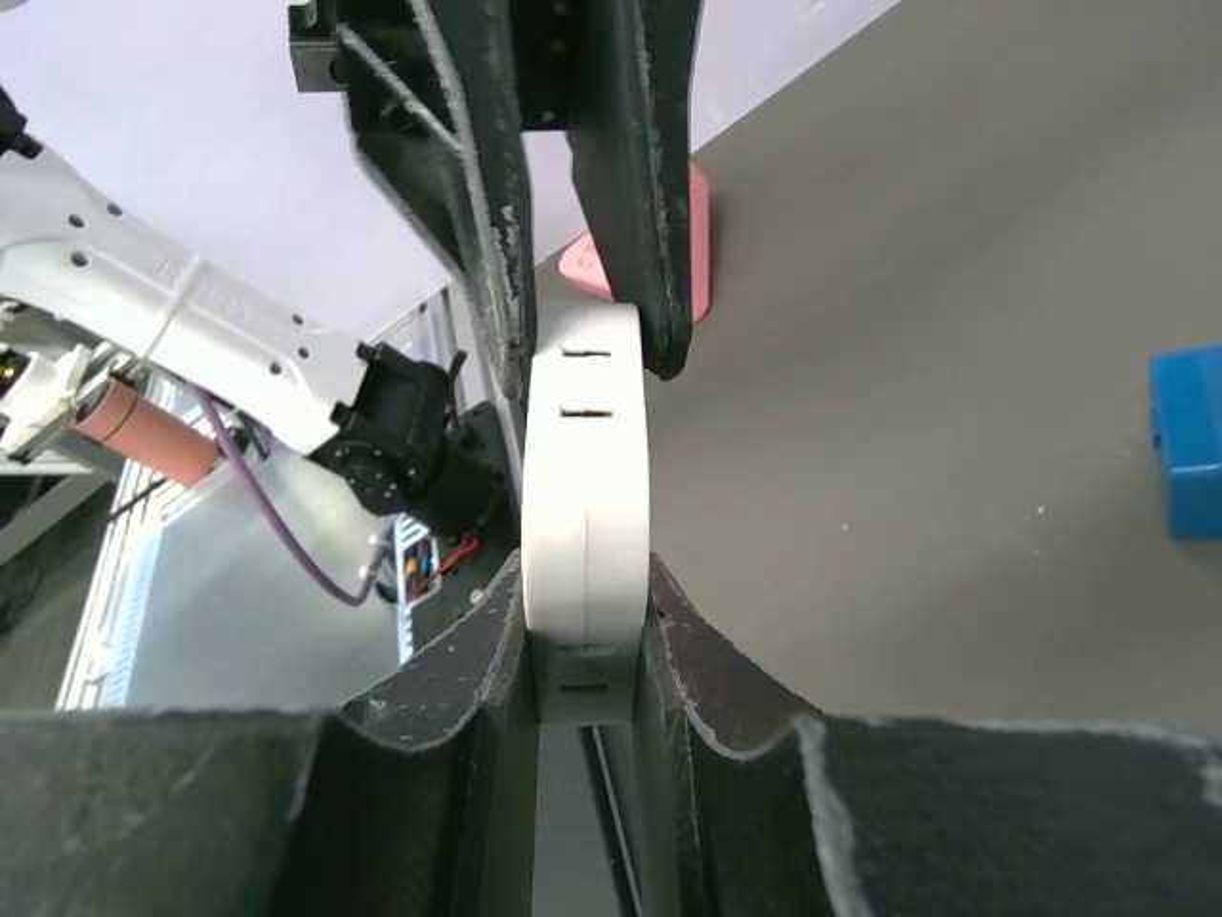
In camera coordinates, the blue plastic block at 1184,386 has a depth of 28.8 cm.
